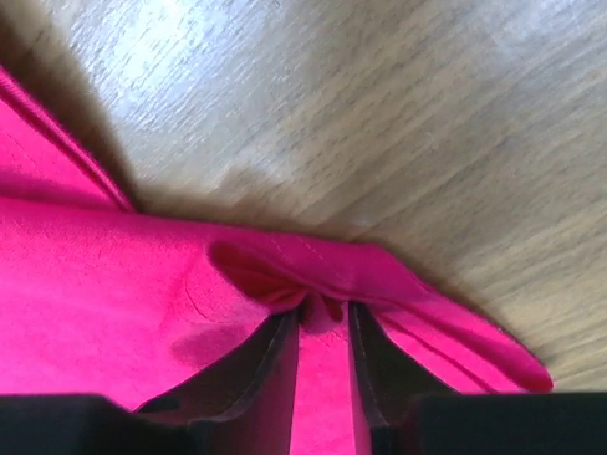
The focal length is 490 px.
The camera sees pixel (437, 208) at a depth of 12 centimetres.
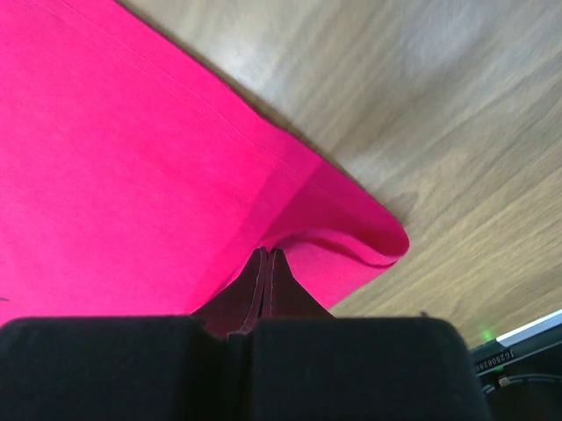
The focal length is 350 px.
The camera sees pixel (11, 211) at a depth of 22 centimetres.
